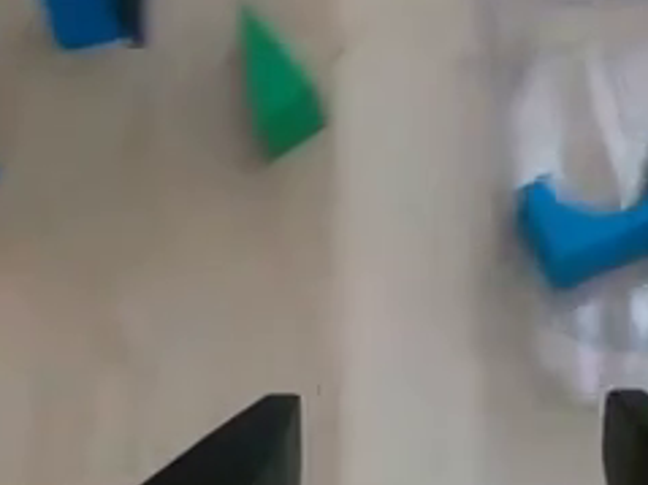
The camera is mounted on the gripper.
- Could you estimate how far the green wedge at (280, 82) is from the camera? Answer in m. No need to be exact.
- Depth: 0.33 meters.
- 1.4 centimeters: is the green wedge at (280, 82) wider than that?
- Yes.
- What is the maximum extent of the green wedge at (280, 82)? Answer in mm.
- Approximately 51 millimeters.
